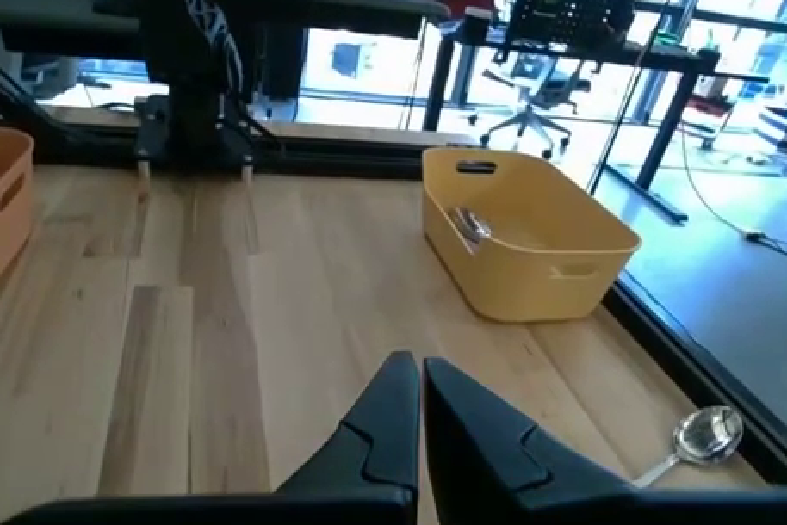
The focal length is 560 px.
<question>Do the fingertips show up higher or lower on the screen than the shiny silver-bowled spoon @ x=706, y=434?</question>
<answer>Higher.</answer>
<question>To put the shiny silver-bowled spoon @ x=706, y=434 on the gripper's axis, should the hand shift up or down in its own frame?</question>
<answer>Down.</answer>
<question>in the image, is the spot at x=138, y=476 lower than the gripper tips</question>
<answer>Yes.</answer>
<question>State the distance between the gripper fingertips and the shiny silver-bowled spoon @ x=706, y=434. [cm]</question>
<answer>34.9 centimetres.</answer>
